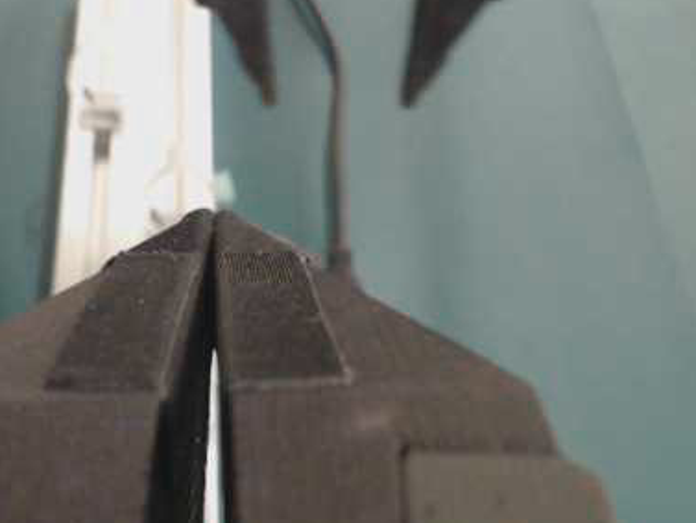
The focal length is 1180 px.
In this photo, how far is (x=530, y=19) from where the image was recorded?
23.00 inches

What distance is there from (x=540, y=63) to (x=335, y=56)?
9.8cm

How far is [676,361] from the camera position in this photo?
18.42 inches

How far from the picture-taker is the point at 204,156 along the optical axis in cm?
48.0

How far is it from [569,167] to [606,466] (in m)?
0.145

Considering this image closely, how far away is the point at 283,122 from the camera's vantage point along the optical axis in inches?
20.71

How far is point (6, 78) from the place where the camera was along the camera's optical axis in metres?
0.527

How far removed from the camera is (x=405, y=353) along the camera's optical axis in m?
0.098

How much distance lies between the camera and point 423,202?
0.504 meters

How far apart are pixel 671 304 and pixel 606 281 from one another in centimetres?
2.6

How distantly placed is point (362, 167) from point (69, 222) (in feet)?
0.436

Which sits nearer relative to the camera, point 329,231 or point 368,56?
point 329,231

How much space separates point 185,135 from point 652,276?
0.655ft

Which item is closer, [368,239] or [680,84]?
[368,239]

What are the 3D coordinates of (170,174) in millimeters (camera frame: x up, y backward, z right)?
(35, -471, -71)

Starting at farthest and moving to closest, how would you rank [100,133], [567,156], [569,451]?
[567,156], [100,133], [569,451]

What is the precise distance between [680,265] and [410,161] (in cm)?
11.9

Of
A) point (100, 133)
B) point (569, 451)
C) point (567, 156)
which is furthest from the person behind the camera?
point (567, 156)

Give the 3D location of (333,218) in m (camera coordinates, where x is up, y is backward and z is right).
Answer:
(0.018, -0.494, -0.006)

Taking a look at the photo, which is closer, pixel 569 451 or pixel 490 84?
pixel 569 451

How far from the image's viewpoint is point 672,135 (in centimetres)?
54.4

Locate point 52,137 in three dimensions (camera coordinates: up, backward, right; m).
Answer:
(0.054, -0.507, -0.130)

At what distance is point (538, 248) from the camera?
0.495m
